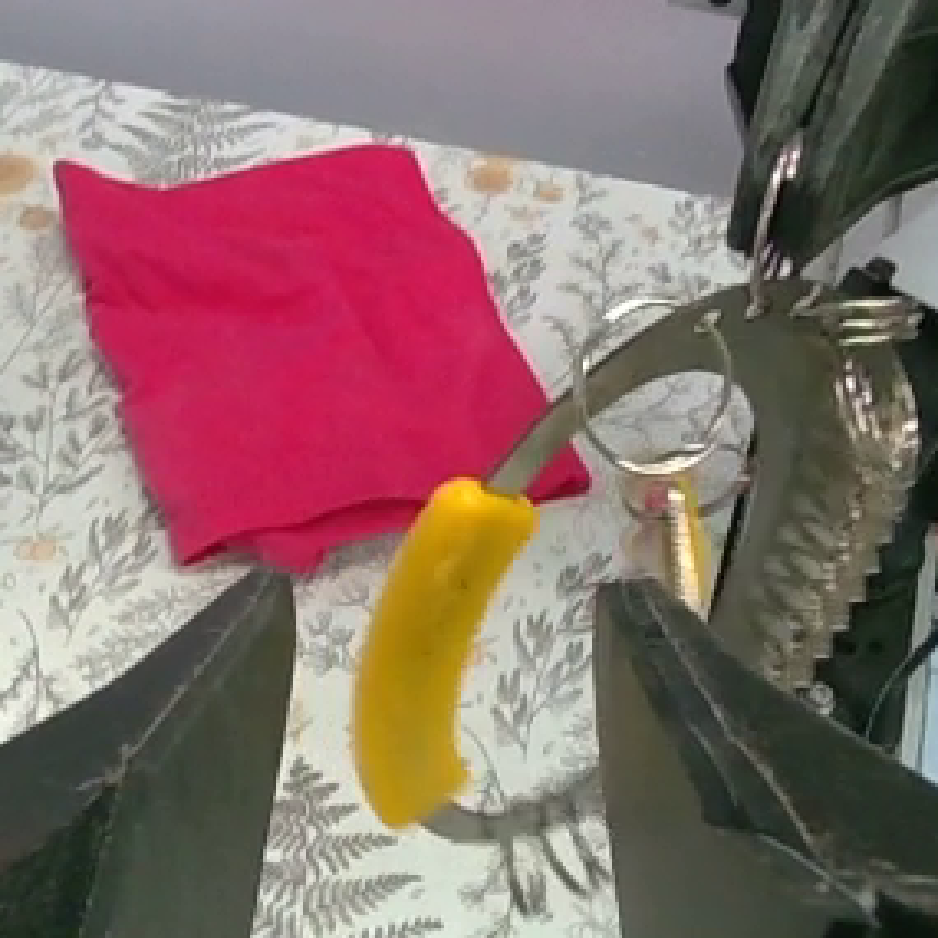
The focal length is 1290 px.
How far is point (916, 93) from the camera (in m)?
0.200
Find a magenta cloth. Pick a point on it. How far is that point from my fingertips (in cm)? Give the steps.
Where the fingertips would meet: at (436, 604), depth ≈ 14.9 cm
Magenta cloth: at (311, 353), depth ≈ 63.3 cm
Ahead = object depth − fingertip depth = 63.3 − 14.9 = 48.4 cm
Right of the fingertips ≈ -7.4 cm
Down from the fingertips ≈ -6.3 cm
Total distance = √(ahead² + right² + down²) = √(48.4² + (-7.4)² + (-6.3)²) = 49.4 cm
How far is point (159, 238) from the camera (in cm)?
69.1
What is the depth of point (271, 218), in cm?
72.2
